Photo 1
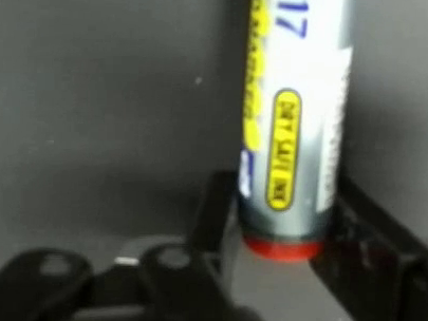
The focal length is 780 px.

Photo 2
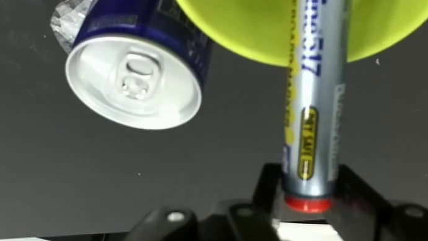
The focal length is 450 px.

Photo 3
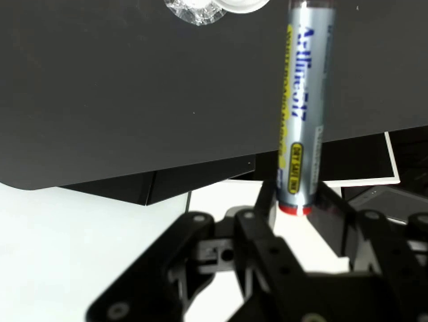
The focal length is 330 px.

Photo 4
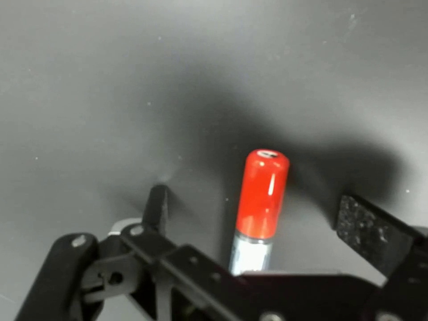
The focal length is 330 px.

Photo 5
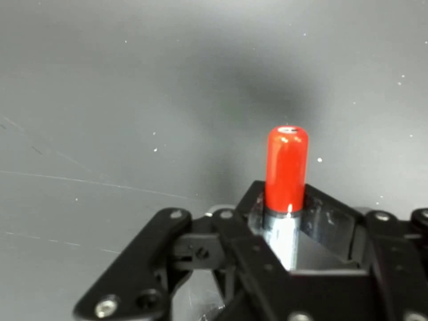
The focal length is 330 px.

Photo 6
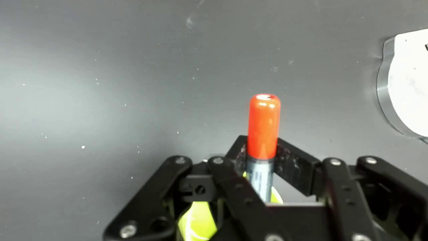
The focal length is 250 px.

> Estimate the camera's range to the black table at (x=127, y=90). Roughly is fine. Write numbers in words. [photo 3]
Forty-eight centimetres.
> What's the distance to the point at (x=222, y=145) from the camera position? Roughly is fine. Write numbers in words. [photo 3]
Fifty-seven centimetres.
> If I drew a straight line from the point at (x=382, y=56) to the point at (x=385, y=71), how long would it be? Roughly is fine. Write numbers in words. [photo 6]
Four centimetres.
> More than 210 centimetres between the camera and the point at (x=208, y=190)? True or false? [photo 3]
False.
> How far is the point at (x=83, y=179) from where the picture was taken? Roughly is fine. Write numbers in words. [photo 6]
Twenty-six centimetres.
